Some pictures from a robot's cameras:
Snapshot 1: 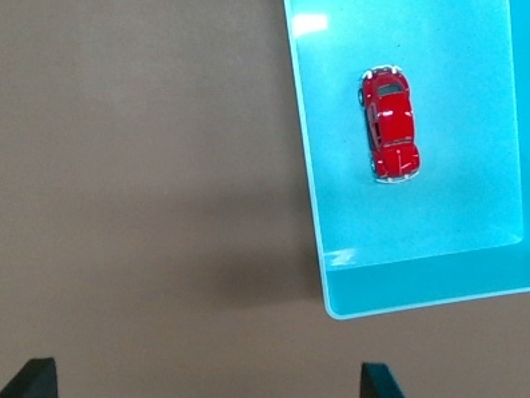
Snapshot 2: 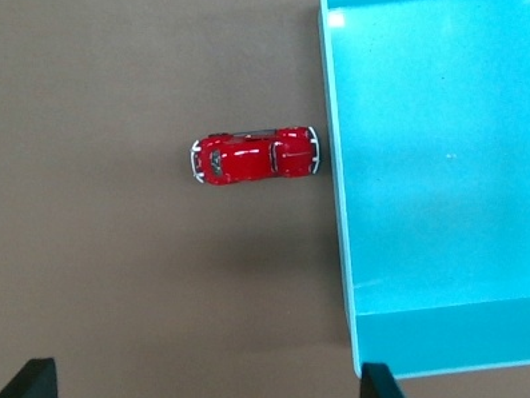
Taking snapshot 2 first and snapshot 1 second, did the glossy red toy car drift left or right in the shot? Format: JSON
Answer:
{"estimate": "right"}
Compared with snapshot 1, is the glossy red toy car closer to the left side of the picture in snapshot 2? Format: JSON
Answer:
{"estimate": "yes"}
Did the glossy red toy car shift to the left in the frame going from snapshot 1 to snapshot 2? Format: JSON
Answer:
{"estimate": "yes"}
